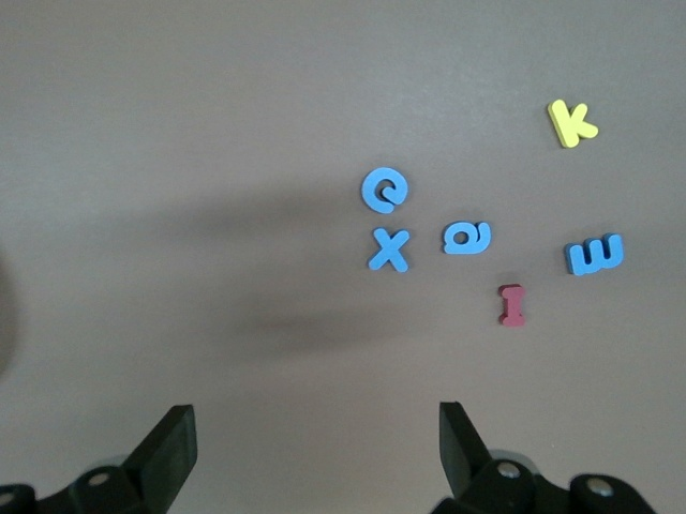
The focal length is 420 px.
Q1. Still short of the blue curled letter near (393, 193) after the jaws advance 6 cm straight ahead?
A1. Yes

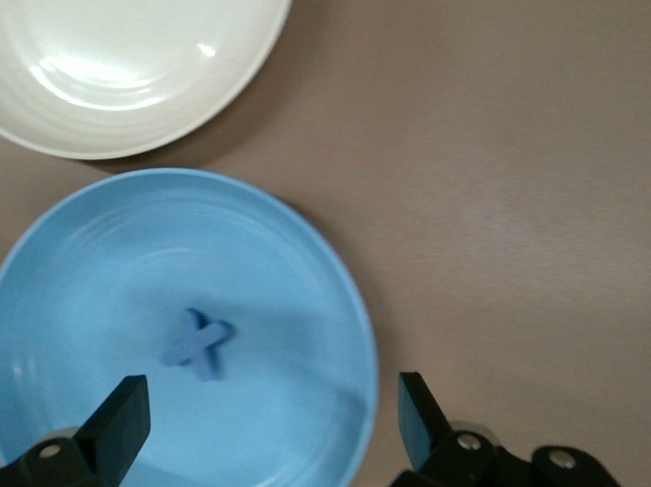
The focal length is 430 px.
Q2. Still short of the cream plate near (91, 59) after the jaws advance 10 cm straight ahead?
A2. No

